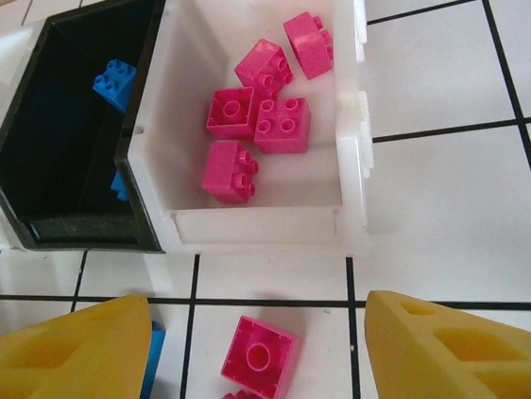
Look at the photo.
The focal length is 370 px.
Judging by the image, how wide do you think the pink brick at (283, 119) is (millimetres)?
35 millimetres
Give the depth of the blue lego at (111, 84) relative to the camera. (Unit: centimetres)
29.0 centimetres
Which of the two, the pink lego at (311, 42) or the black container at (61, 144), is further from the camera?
The black container
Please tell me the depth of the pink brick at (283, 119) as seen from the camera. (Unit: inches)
9.6 inches
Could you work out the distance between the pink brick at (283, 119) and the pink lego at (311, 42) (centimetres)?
5.6 centimetres
